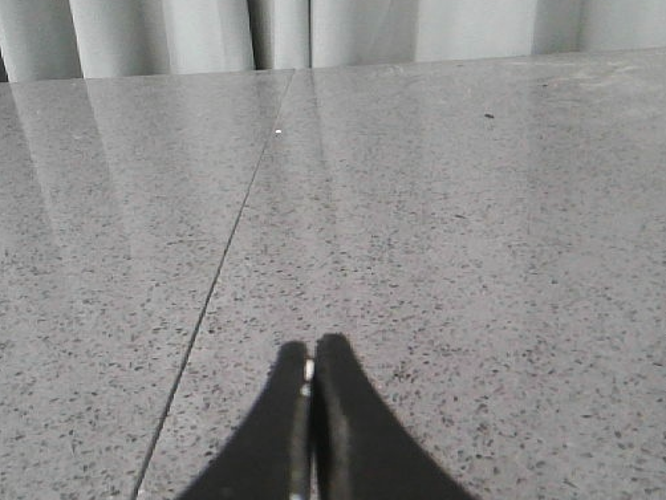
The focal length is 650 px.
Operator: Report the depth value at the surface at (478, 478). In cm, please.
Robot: Roughly 20.4 cm.
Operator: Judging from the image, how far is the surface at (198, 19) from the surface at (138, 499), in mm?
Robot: Roughly 560 mm.
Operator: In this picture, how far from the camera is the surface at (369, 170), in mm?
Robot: Roughly 421 mm.
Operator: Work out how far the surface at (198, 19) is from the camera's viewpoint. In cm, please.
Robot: Roughly 65.9 cm.
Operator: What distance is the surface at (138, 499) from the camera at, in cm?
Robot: Roughly 20.2 cm.
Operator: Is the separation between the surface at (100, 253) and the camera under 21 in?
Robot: Yes.
